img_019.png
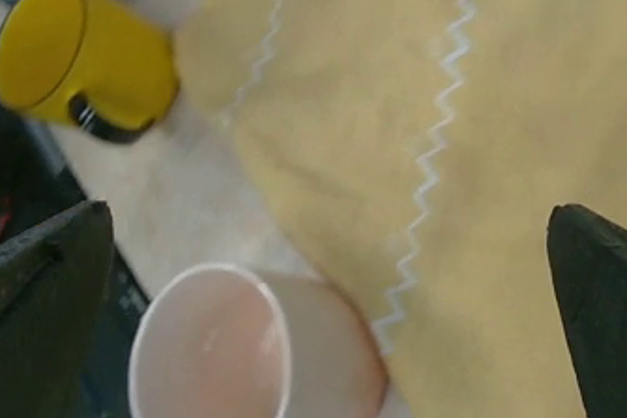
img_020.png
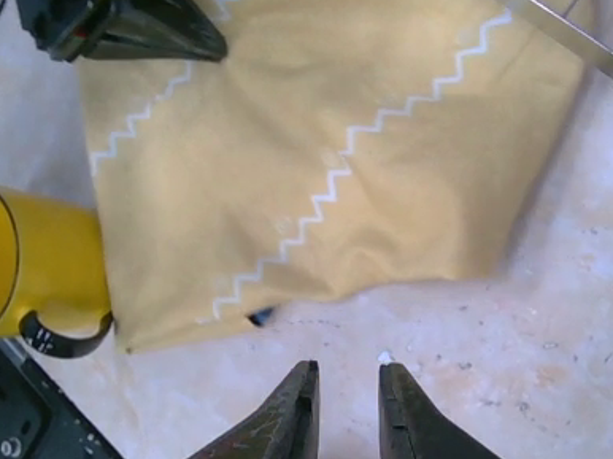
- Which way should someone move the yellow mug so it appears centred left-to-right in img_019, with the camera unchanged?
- Right.
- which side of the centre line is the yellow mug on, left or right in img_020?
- Left.
